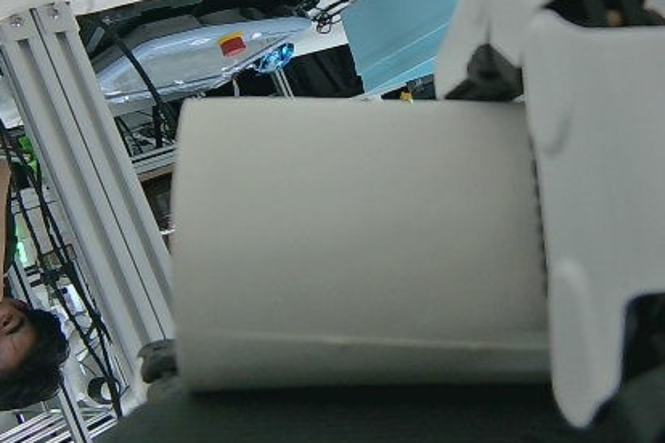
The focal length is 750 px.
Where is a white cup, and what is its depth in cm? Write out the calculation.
Location: (344, 259)
Edges: (352, 100), (361, 383)
Size in pixels = √((361 − 352)² + (383 − 100)²) = 283 px
Actual size ≈ 4.1 cm
Depth = focal length × actual size / size in pixels = 750 × 4.1 / 283 = 10.9 cm
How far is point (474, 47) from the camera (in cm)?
11.3
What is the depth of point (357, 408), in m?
0.100
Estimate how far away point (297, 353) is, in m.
0.099
